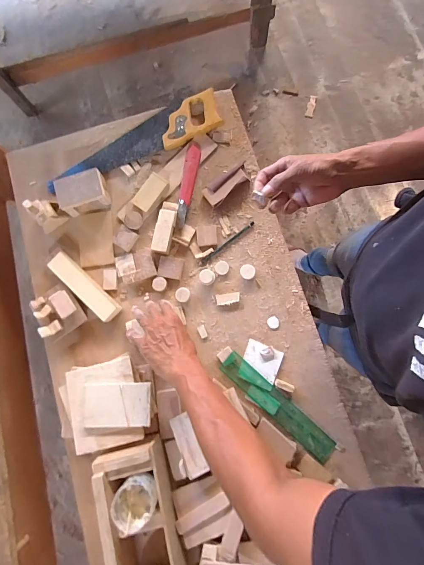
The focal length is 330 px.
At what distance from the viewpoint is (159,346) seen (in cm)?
54.3

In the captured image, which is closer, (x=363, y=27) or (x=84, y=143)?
(x=84, y=143)

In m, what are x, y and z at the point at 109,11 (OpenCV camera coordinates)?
(-0.543, -1.428, 1.575)

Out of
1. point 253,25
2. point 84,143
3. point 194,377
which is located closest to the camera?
point 194,377

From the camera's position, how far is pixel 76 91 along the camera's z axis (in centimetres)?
153.5

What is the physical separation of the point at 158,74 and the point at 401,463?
2004 mm

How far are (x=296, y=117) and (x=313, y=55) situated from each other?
321 mm

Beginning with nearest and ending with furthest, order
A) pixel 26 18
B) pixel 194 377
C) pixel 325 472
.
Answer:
1. pixel 194 377
2. pixel 325 472
3. pixel 26 18

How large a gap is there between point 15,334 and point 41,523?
0.437 meters

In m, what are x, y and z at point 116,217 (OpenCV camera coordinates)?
(-0.203, -0.143, 0.696)

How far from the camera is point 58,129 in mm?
1614

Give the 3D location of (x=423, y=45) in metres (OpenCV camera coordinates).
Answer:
(1.009, -1.129, 1.370)

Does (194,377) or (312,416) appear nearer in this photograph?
(194,377)

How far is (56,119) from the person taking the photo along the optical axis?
1579 mm

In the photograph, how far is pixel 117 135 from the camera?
704mm

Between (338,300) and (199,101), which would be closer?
(199,101)

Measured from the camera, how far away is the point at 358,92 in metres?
1.405

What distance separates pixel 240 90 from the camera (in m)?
1.501

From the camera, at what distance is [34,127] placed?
1.536 meters

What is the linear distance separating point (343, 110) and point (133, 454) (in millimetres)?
1561

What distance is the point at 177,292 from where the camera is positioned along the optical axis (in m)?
0.661

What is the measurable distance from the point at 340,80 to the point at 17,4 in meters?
1.633

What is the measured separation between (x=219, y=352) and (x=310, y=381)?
0.596 ft
